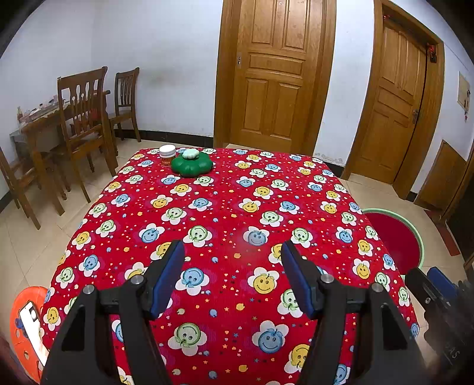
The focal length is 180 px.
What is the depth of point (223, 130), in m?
1.761
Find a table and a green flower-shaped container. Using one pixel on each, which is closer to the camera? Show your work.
Table: at (225, 207), depth ~ 30.9 cm
Green flower-shaped container: at (193, 166), depth ~ 37.5 cm
Compare the depths: 30.9 < 37.5
Closer to the camera: table
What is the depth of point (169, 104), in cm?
164.1
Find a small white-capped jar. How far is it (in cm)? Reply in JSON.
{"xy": [167, 155], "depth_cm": 39.5}
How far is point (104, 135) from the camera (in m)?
1.066
